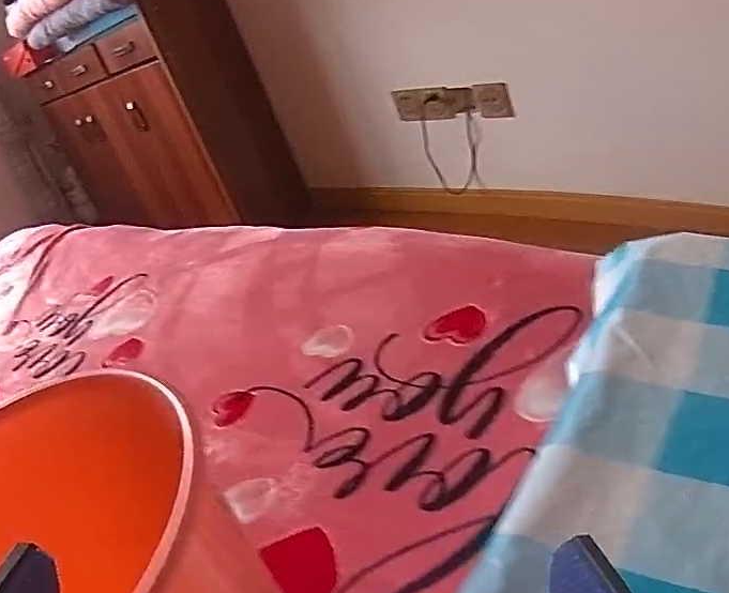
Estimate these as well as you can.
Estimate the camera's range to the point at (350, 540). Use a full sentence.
From where the picture was taken, the point at (350, 540) is about 44.1 cm away.
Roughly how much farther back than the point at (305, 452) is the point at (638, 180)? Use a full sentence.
The distance from the camera to the point at (638, 180) exceeds that to the point at (305, 452) by 91.6 cm.
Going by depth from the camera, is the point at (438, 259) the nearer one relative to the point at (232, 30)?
yes
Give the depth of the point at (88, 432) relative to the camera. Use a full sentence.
The estimated depth of the point at (88, 432) from the camera is 28.5 cm.
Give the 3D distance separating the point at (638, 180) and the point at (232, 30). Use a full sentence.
Taking depth into account, the point at (638, 180) and the point at (232, 30) are 123.8 cm apart.
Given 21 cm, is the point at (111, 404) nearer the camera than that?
no
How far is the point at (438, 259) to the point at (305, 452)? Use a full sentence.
The direct distance between the point at (438, 259) and the point at (305, 452) works out to 26.3 cm.
